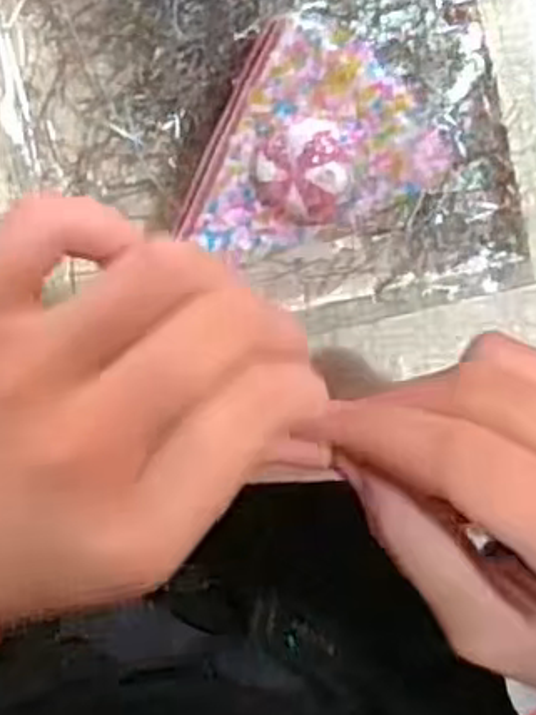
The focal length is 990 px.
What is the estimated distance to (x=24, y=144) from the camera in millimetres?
329

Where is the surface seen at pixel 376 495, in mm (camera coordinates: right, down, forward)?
(27, 34, 259)

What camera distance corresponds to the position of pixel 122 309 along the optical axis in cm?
21.1

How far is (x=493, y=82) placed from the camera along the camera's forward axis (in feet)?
1.11

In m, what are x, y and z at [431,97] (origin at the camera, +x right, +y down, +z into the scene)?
(0.056, -0.089, 0.334)

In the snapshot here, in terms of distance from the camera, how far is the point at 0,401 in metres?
0.21

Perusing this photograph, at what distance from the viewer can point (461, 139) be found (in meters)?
0.34

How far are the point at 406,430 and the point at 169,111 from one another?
14.9 centimetres

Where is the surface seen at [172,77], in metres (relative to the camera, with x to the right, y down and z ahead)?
(-0.032, -0.095, 0.326)

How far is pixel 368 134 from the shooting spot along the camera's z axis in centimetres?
28.4

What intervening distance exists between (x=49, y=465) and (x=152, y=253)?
0.05 metres

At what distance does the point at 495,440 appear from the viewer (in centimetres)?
23.7

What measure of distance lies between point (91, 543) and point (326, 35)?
15.4cm

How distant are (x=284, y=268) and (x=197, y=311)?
135mm

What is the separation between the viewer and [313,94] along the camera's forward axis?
0.28 m

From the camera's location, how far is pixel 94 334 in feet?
0.69

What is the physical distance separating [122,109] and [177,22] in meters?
0.04

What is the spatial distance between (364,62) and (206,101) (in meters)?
0.07
